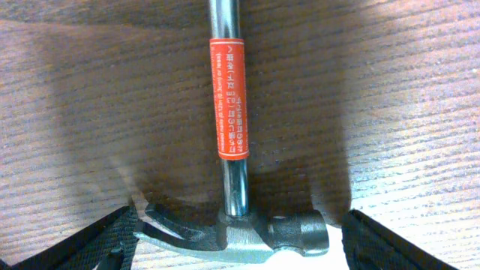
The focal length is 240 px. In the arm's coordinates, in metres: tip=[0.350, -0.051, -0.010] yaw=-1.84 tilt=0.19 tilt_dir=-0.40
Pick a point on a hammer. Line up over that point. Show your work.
Hammer: pixel (247, 235)
Spot straight below the gripper: (239, 221)
Gap right in the picture ~ 0.002 m
Gap up in the picture ~ 0.003 m
Picture right, in the arm's axes = (cos(yaw), sin(yaw)) = (cos(-1.84), sin(-1.84)) = (-0.266, -0.964)
Picture up, in the arm's axes = (-sin(yaw), cos(yaw)) = (0.964, -0.266)
Move = gap right * picture right + gap up * picture up = 0.002 * (-0.266, -0.964) + 0.003 * (0.964, -0.266) = (0.002, -0.003) m
Target = tip + move = (0.350, -0.051) + (0.002, -0.003) = (0.352, -0.054) m
Distance to move = sqrt(0.002**2 + (-0.003)**2) = 0.004 m
Lined up already (within 0.02 m)? 0.004 < 0.02, so yes
